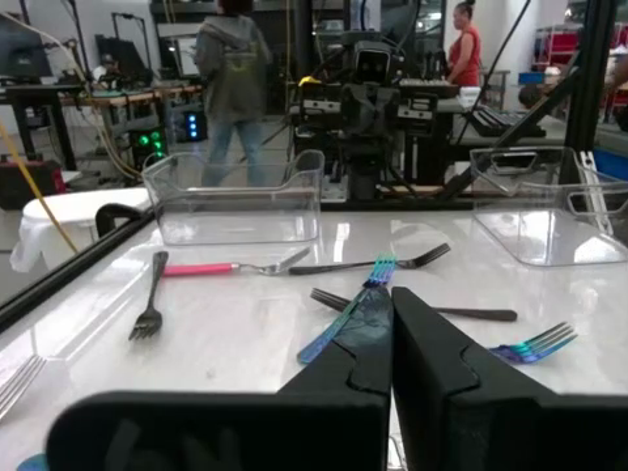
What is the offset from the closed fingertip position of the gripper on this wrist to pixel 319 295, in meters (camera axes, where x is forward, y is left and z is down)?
(0.342, 0.011, 0.043)

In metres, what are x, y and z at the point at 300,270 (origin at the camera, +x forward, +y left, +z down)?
(0.518, 0.015, 0.042)

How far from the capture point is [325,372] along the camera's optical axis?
0.211 feet

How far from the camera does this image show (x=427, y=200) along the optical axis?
725 mm

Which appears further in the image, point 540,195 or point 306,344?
point 540,195

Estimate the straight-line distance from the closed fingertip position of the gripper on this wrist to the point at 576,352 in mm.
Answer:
327

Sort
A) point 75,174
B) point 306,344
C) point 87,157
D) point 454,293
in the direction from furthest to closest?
point 87,157
point 75,174
point 454,293
point 306,344

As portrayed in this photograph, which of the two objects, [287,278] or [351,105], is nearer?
[287,278]

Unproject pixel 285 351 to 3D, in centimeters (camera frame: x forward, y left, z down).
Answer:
(37.8, 2.4, 10.3)

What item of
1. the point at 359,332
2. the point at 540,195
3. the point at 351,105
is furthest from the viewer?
the point at 351,105

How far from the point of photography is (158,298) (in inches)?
18.73

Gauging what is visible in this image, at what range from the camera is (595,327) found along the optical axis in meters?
0.38

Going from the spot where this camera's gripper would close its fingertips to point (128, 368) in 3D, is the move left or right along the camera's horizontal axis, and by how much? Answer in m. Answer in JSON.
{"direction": "left", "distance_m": 0.174}

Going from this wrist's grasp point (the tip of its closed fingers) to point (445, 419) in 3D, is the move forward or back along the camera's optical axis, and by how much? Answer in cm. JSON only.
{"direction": "back", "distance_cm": 4.9}

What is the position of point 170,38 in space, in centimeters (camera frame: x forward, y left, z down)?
(465.7, 152.1, -210.5)

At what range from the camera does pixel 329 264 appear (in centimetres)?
53.3

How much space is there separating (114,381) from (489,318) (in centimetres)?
34.0

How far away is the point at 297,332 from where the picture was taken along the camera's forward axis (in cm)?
40.2

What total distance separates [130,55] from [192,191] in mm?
4612

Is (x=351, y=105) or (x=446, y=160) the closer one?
(x=351, y=105)

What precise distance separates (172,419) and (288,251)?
21.48 inches

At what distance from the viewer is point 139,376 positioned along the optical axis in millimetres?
359

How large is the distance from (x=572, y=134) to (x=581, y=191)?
25.1 centimetres

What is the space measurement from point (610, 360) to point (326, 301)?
261 mm

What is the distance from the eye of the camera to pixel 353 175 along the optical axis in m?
0.74

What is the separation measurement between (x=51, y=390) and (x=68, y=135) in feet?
14.29

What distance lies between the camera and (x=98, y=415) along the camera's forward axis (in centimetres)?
3.6
